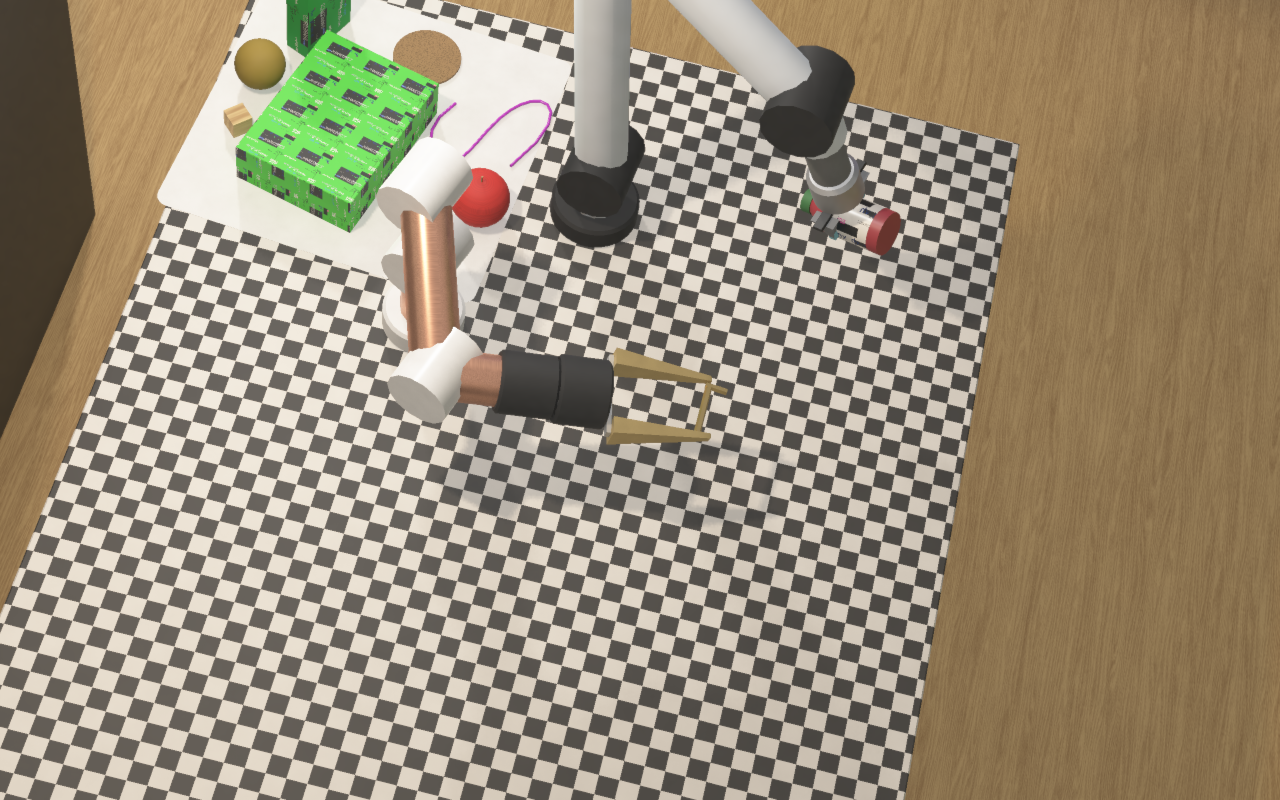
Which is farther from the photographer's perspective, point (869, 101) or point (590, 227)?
point (869, 101)

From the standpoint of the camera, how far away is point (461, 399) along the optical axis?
2.782m

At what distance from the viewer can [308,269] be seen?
307.7 cm

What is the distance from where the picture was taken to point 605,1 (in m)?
2.780

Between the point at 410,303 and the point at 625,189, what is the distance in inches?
15.68

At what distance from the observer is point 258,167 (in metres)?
3.093

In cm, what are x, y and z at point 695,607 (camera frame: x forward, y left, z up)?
(289.7, -6.6, -24.5)

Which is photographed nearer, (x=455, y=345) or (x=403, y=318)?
(x=455, y=345)

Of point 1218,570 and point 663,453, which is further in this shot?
point 1218,570

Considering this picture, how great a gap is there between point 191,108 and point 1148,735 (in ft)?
6.112

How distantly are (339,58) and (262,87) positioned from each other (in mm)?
108

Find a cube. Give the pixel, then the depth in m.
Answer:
(237, 120), 3.148 m

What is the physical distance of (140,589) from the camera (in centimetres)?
282.7

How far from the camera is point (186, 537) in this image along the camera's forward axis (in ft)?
9.408

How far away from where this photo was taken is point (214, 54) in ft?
13.694

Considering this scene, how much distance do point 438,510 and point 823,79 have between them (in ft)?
2.250

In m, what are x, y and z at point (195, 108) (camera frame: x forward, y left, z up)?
(4.112, 0.746, 0.489)

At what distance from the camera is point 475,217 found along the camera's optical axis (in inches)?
121.79
